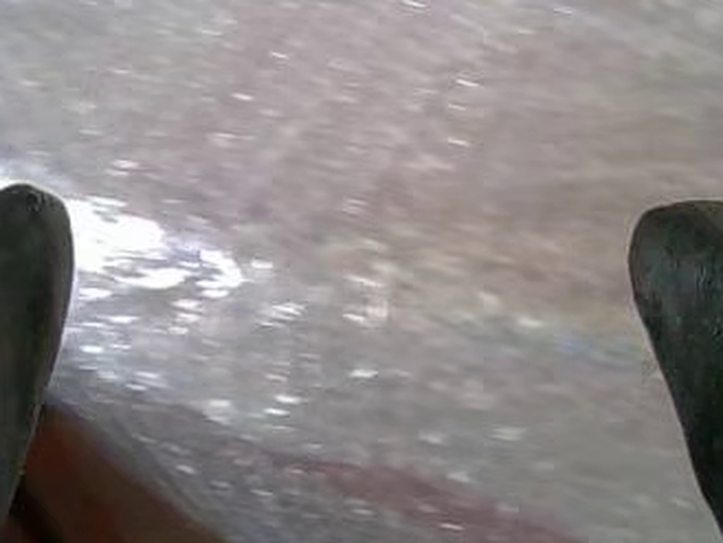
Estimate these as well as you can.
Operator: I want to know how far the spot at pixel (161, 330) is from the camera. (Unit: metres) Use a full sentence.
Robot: The spot at pixel (161, 330) has a depth from the camera of 0.233 m.
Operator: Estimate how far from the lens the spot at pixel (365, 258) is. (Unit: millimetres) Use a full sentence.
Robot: The range from the camera to the spot at pixel (365, 258) is 198 mm.
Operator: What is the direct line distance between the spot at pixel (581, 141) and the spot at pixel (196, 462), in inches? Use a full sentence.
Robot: The spot at pixel (581, 141) and the spot at pixel (196, 462) sit about 6.5 in from each other.
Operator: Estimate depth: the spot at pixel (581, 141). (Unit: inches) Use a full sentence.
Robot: Measured from the camera, the spot at pixel (581, 141) is 8.4 in away.
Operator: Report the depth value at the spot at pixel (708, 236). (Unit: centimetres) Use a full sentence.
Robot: The camera sees the spot at pixel (708, 236) at a depth of 9.1 cm.
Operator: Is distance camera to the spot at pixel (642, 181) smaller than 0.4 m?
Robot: yep
